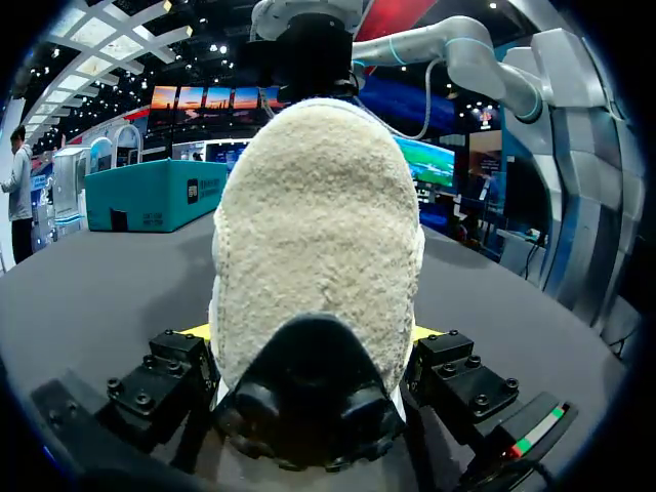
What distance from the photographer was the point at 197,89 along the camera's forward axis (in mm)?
3757

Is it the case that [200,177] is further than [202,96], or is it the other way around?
[202,96]

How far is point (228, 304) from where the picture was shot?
0.188 feet

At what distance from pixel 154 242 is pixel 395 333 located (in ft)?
1.26

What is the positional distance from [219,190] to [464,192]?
4.20 meters

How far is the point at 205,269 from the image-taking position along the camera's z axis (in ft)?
0.73

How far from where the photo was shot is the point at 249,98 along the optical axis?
427.6 cm

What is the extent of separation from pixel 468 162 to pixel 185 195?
453.4 centimetres

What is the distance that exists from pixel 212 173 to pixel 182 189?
177 mm

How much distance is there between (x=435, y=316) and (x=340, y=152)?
168 mm

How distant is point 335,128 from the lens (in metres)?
0.06

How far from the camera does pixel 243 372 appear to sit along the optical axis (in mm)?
54

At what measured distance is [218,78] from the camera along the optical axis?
12.460 ft

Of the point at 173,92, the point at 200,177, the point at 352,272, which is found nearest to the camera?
the point at 352,272

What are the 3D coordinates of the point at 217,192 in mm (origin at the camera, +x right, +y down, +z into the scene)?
(-311, -160, 586)

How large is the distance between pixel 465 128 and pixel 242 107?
5.01 meters

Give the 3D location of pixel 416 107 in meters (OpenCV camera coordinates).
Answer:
(1.239, -1.801, 2.204)

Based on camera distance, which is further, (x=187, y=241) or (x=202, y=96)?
(x=202, y=96)

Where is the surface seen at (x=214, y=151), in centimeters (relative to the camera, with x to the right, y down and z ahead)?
(-262.0, -231.7, 451.3)

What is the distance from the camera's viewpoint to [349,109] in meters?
0.06

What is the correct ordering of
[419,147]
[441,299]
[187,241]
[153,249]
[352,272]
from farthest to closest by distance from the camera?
[419,147] → [187,241] → [153,249] → [441,299] → [352,272]

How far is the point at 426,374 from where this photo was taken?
6.1 centimetres

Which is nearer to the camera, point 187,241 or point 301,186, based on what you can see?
point 301,186
